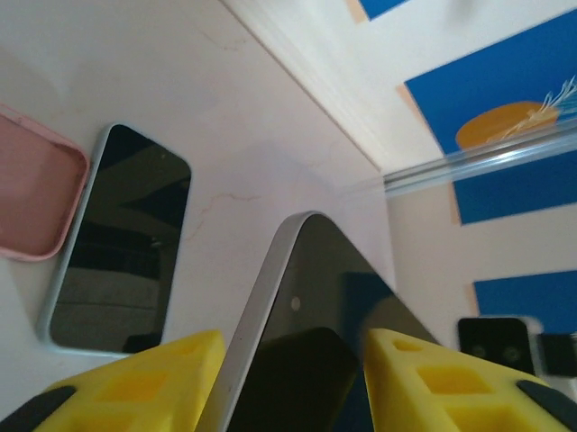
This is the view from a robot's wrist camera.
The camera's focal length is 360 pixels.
<question>For someone standing behind the camera and looking the same way, is the phone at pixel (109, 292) to their left or right?</question>
<answer>Left.</answer>
<question>If the image is split into two equal columns numbered 0 and 1 from the right, which holds the pink case at pixel (42, 166), column 0 or column 1?</question>
<answer>Column 1.</answer>
<question>Of two statements, 'the phone is left of the centre' and 'the phone is right of the centre', which is true, the first or the second?</question>
<answer>The first.</answer>
